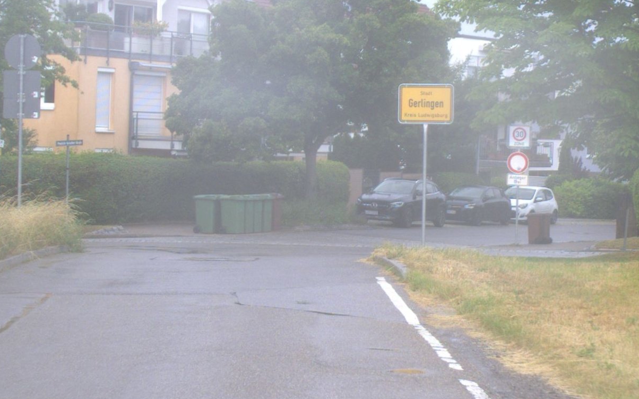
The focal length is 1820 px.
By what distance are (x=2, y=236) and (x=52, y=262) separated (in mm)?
3366

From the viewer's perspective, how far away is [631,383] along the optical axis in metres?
11.8

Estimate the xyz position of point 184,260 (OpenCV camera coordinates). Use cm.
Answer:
(-191, 86, 2569)

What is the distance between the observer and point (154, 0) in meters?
68.1

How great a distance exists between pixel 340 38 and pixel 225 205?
5.90m

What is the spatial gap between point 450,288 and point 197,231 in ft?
102

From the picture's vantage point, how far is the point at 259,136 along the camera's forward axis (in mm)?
52318

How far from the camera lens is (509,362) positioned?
13617 millimetres

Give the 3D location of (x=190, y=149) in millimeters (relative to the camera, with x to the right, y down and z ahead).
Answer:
(-4427, -1707, 62295)

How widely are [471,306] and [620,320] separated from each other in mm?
2141

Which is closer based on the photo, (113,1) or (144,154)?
(144,154)

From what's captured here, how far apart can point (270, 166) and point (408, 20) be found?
6.77m

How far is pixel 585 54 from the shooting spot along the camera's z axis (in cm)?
2944

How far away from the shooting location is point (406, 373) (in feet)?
41.6

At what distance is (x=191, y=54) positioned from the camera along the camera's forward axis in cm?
6529

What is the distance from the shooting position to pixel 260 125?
170 ft

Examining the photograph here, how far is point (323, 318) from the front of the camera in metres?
16.5

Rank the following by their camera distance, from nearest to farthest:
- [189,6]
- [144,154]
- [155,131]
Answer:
1. [144,154]
2. [155,131]
3. [189,6]

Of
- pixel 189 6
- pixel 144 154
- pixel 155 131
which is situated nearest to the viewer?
pixel 144 154

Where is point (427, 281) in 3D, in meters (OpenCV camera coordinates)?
(1.22, 0.92, 20.51)

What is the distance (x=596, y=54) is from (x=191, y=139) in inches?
1334
